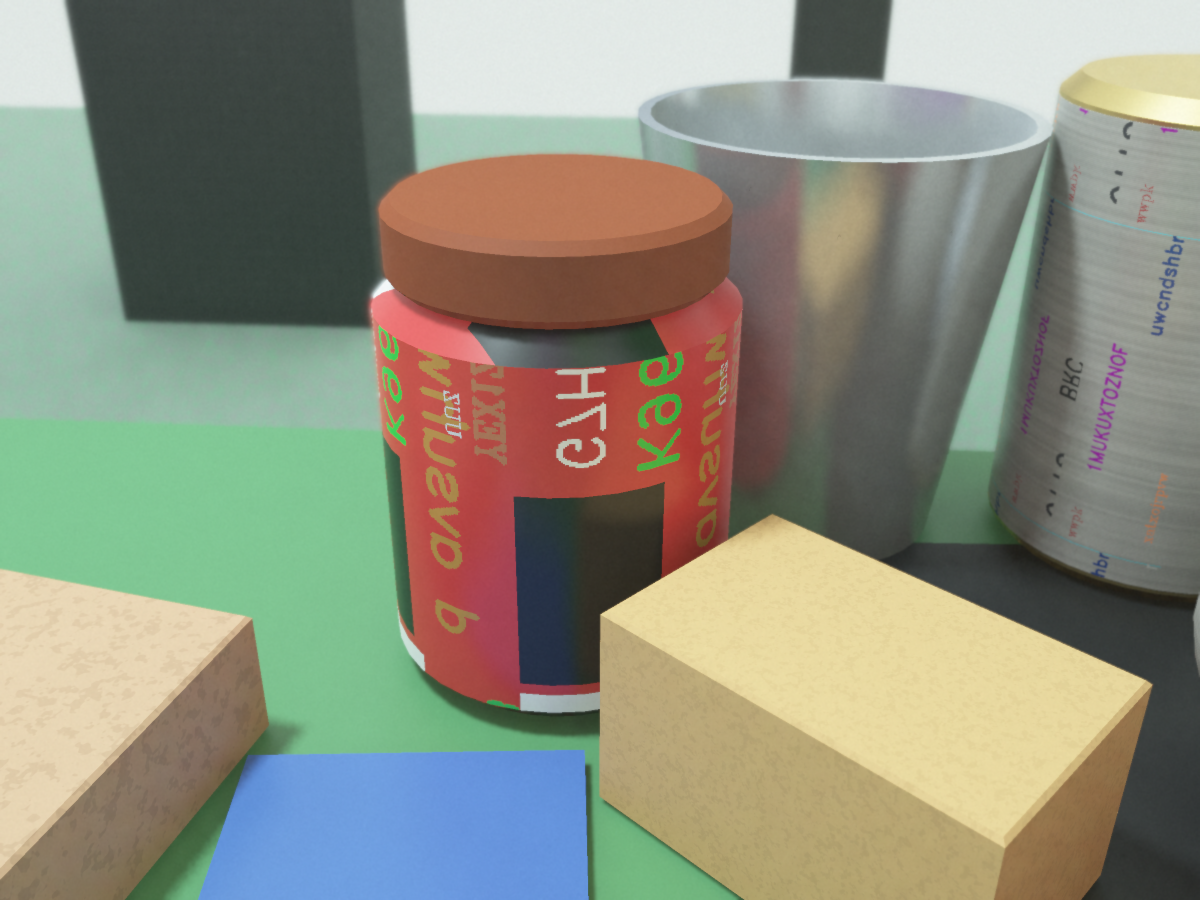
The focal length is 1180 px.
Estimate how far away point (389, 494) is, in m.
0.229
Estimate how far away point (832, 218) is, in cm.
23.0
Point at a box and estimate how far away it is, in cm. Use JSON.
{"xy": [858, 731], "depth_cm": 16.7}
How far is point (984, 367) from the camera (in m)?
2.353
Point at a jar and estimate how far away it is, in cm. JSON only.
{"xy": [550, 408], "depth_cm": 19.5}
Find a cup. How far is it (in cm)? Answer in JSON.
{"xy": [854, 282], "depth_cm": 23.8}
